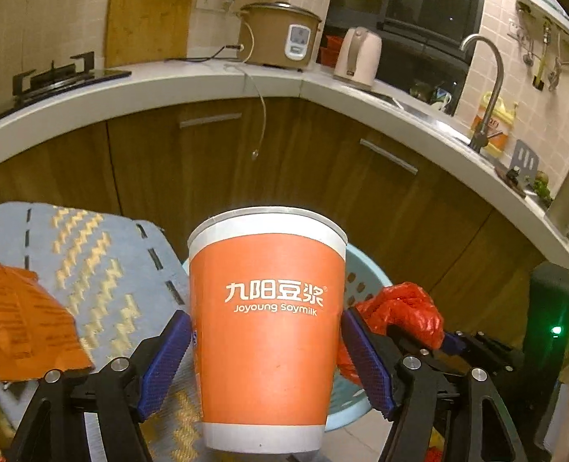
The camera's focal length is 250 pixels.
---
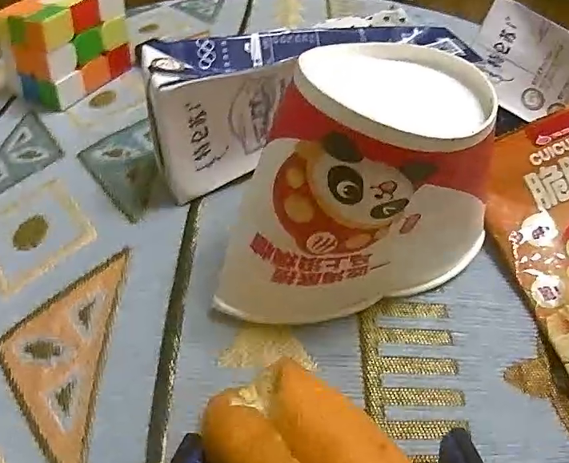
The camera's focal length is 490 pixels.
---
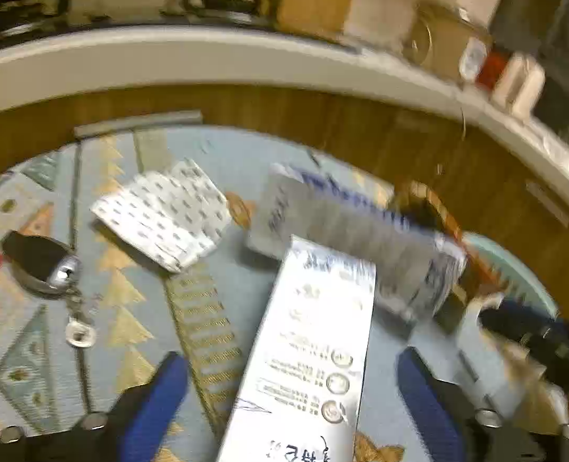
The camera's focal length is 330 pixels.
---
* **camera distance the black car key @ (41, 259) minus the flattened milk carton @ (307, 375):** 1.3 in
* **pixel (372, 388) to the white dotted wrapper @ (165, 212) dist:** 6.9 in
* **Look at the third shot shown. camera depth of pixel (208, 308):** 7.2 in
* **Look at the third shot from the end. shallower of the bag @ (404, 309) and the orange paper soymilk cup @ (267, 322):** the orange paper soymilk cup
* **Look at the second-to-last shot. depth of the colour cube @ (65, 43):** 8.8 in
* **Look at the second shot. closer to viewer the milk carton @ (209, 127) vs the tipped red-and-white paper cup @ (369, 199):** the tipped red-and-white paper cup
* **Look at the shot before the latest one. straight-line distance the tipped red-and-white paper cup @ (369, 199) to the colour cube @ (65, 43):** 7.7 in
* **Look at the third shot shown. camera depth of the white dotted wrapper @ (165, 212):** 8.4 in
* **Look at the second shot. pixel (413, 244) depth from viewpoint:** 5.3 in
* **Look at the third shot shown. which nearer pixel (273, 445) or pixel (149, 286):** pixel (273, 445)
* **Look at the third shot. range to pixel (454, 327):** 8.4 in
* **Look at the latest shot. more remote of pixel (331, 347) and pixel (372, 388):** pixel (372, 388)
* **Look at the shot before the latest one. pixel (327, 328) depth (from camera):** 5.9 in
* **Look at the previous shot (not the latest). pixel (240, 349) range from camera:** 5.7 in
